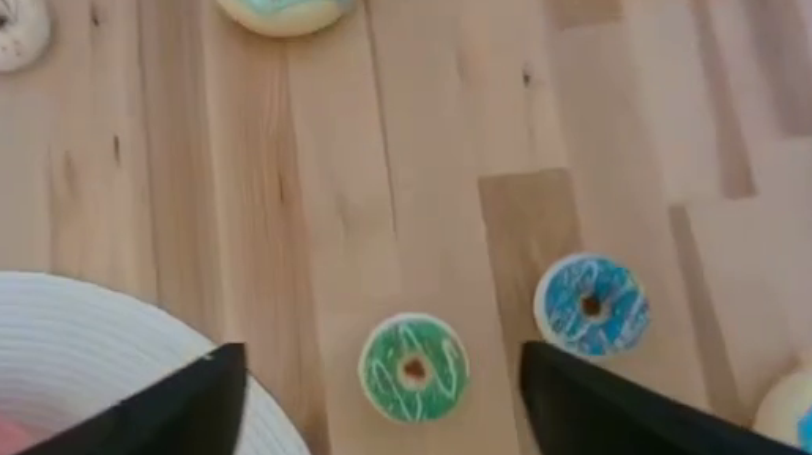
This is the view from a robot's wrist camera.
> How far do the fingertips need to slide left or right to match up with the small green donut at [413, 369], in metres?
0.022 m right to line up with the small green donut at [413, 369].
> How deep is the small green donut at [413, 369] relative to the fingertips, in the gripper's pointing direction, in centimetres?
The small green donut at [413, 369]: 10.3 cm.
